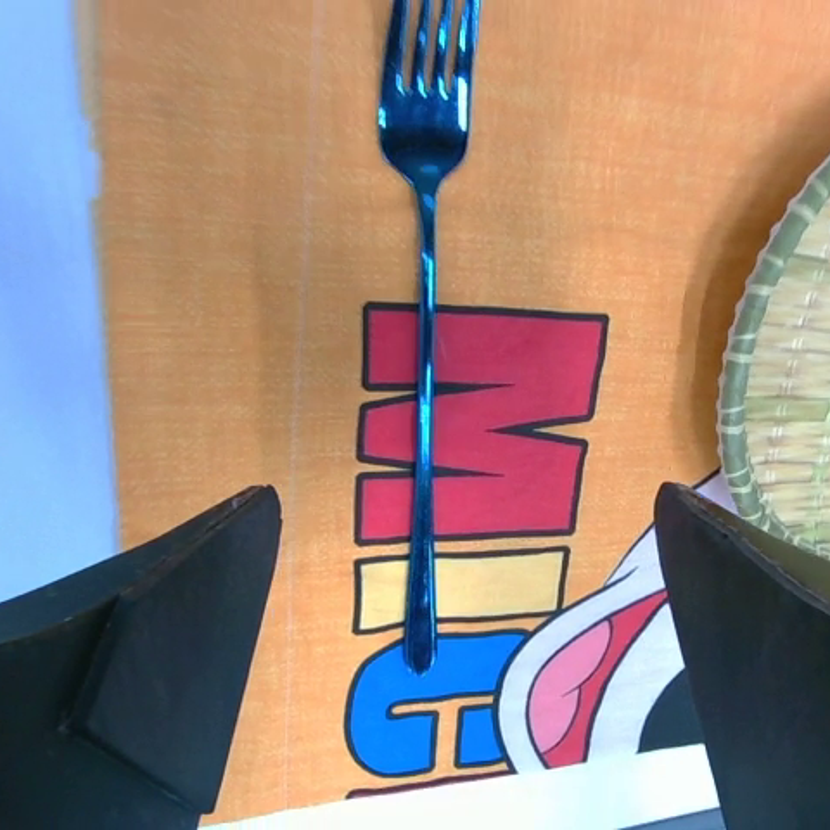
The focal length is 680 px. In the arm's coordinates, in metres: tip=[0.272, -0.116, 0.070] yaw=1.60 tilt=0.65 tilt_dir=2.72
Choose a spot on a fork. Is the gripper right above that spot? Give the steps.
Fork: pixel (426, 344)
Where the gripper would land: (407, 429)
Error right in the image ~ 0.006 m
Error up in the image ~ 0.025 m
Image right, in the arm's axes = (cos(yaw), sin(yaw)) = (cos(1.60), sin(1.60)) = (-0.029, 1.000)
Image up, in the arm's axes = (-sin(yaw), cos(yaw)) = (-1.000, -0.029)
Move = error right * image right + error up * image up = 0.006 * (-0.029, 1.000) + 0.025 * (-1.000, -0.029) = (-0.025, 0.005) m
Goal = tip + move = (0.272, -0.116) + (-0.025, 0.005) = (0.247, -0.111) m
Length of the move = sqrt((-0.025)**2 + 0.005**2) = 0.025 m
Lined up (within 0.02 m)? 0.025 >= 0.02, so no
